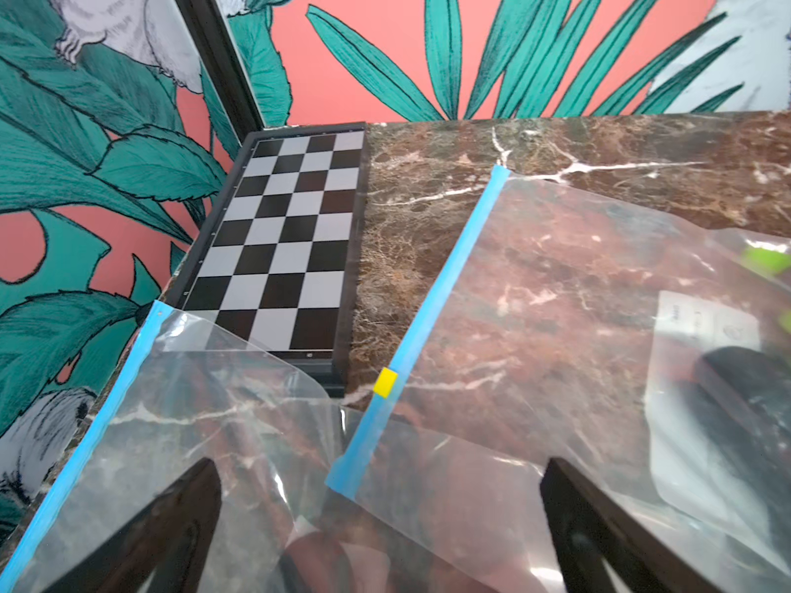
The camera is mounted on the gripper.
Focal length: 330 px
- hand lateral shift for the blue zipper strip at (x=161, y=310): left by 139mm
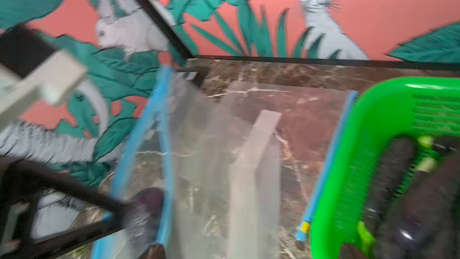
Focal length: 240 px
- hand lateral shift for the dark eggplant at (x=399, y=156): right by 198mm
